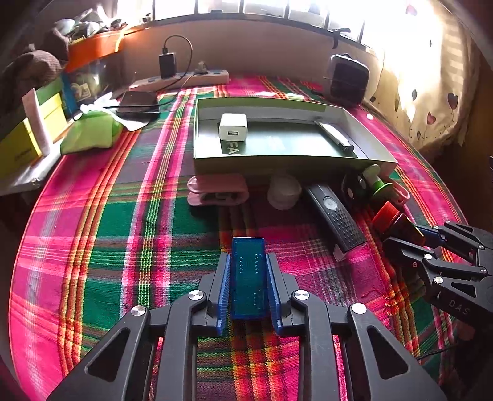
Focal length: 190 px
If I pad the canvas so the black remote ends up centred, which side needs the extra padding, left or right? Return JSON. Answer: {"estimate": "right"}
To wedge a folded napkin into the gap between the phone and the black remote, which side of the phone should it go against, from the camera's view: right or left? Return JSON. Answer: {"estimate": "right"}
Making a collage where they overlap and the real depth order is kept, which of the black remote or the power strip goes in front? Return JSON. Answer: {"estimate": "the black remote"}
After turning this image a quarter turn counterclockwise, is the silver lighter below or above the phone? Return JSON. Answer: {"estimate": "above"}
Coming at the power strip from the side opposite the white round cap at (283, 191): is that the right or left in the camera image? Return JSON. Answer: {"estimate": "left"}
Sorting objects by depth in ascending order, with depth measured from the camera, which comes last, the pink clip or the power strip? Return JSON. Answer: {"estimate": "the power strip"}
